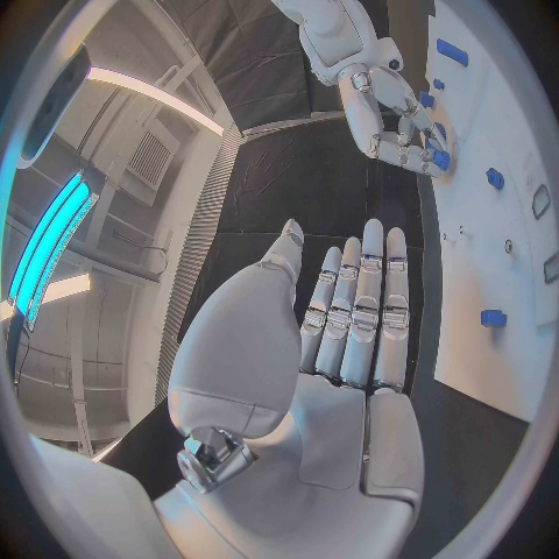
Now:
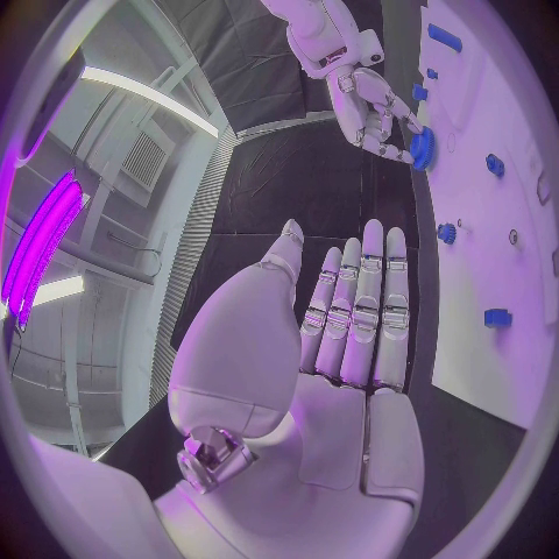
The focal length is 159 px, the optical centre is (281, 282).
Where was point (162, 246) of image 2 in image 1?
[168, 244]
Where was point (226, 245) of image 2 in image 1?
[232, 243]
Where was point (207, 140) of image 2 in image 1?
[212, 139]
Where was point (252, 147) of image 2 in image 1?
[257, 146]
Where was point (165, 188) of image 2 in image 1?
[171, 186]
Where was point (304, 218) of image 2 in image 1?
[310, 217]
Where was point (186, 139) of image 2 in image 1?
[191, 137]
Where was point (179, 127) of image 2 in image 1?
[184, 126]
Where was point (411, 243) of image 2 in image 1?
[412, 244]
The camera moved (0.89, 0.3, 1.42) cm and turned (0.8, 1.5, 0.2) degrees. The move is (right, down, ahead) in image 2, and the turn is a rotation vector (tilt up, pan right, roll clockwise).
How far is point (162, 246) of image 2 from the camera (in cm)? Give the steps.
Match in image 1: (168, 244)
Lens distortion: too large to triangulate
Depth ≈ 131.5 cm
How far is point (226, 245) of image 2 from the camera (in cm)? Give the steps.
Match in image 1: (232, 243)
Lens distortion: too large to triangulate
Depth ≈ 93.6 cm
